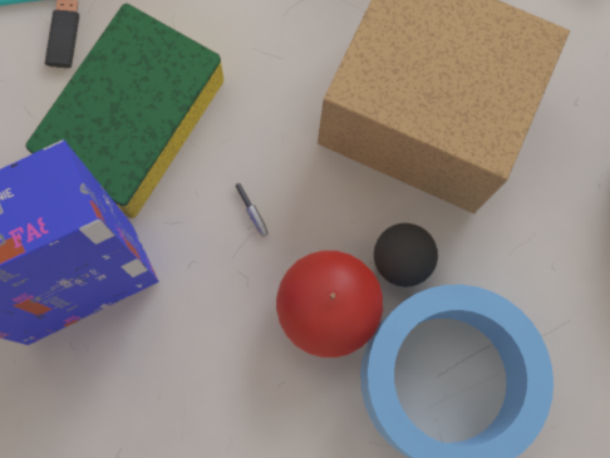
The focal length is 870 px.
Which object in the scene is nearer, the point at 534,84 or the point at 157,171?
the point at 534,84

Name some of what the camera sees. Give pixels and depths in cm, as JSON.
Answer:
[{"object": "sponge", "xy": [132, 104], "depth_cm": 53.7}, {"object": "ball", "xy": [406, 255], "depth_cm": 52.4}]

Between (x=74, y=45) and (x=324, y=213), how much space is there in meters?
0.203

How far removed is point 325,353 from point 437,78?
17.1cm

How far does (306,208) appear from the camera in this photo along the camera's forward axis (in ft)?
1.864

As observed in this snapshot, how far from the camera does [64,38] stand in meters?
0.579

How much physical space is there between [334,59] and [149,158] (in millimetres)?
148

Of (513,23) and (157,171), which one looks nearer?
(513,23)

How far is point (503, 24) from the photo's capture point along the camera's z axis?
50.4cm

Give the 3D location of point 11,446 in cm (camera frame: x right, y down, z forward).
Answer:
(-17.9, 13.2, 53.3)

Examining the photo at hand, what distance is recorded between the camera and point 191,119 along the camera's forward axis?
21.98 inches

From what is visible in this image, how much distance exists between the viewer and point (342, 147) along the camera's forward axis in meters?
0.560

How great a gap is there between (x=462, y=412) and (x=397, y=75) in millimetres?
211

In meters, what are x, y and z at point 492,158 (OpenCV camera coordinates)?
(0.104, -0.039, 0.487)

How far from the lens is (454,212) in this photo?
57.0 centimetres

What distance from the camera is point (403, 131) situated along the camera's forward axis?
0.489 m

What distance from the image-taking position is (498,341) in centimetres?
53.9
